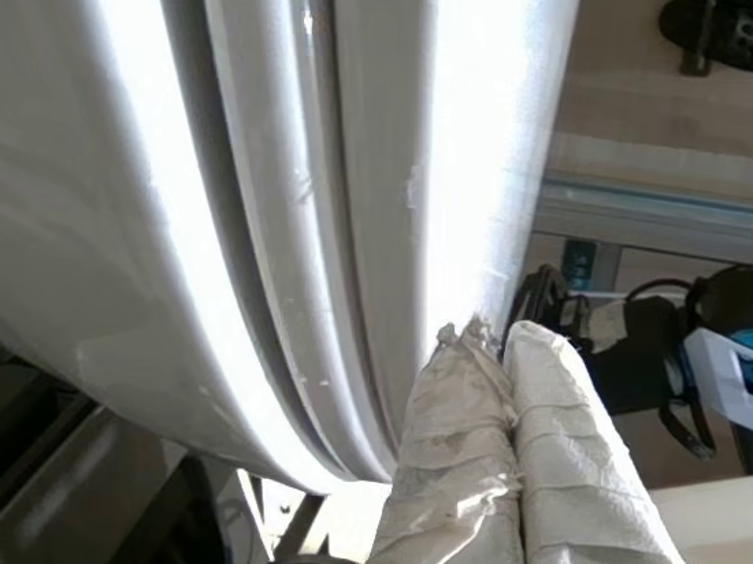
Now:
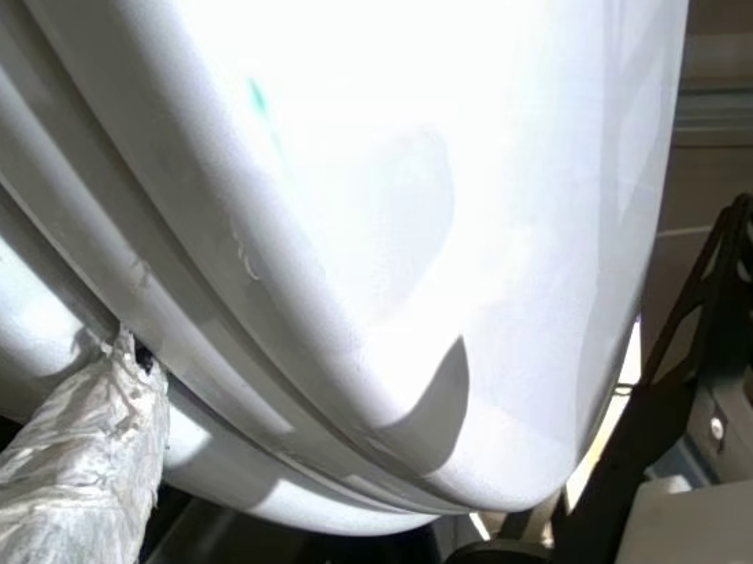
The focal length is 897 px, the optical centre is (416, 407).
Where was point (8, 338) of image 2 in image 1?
[147, 218]
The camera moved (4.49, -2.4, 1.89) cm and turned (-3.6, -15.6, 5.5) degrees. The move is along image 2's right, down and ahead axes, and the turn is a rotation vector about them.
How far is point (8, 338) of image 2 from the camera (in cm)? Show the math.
Match in image 1: (147, 218)
Lens distortion: small
Without the rotation = (147, 218) rotated by (3.6, 15.6, -5.5) degrees = (378, 182)
Parallax in x = 378 - 8 = 370 px
Pixels from centre = 378 - 416 = -38 px
Depth = (focal length · move right - pixels from centre · move ahead) / parallax = (897 · 4.49 - (-38) · 1.89) / 370 = (4027.53 - (-71.82)) / 370 = 4099.35 / 370 = 11.1 cm
